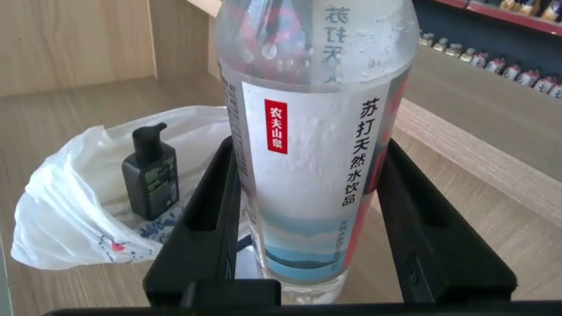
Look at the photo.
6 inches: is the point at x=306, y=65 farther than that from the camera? no
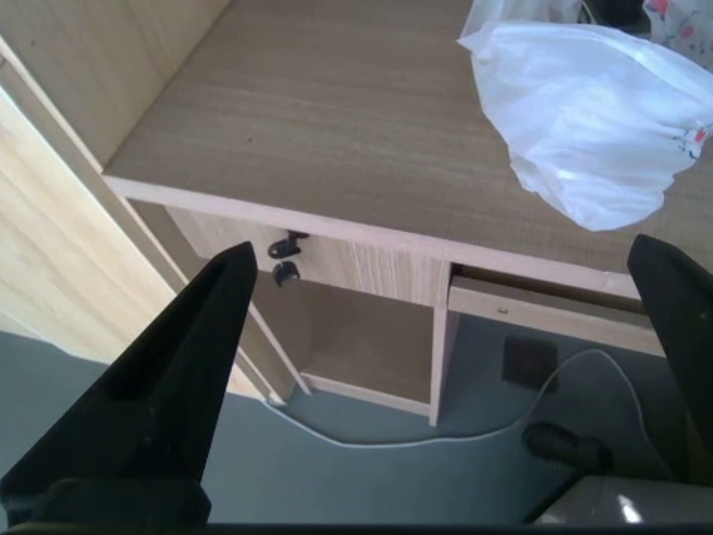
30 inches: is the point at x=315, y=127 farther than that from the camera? no
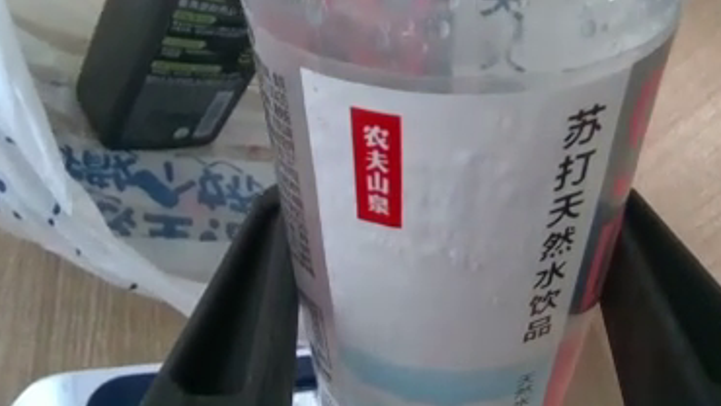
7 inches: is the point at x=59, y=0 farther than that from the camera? yes
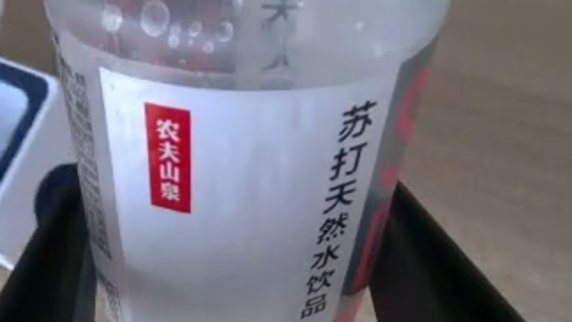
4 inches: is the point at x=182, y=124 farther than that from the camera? no
